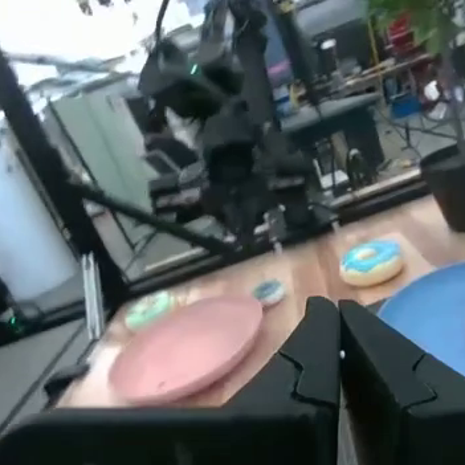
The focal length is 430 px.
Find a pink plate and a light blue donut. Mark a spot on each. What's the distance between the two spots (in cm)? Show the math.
Pink plate: pixel (190, 349), depth ≈ 53.1 cm
Light blue donut: pixel (383, 251), depth ≈ 54.6 cm
Gap in the image plane ≈ 26.9 cm
Depth gap = 54.6 - 53.1 = 1.5 cm
Straight-line distance = sqrt(gap in the image plane^2 + depth gap^2) = sqrt(26.9^2 + 1.5^2) = 26.9 cm
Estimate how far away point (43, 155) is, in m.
0.71
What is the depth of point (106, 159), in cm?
347.0
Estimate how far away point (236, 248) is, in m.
0.78
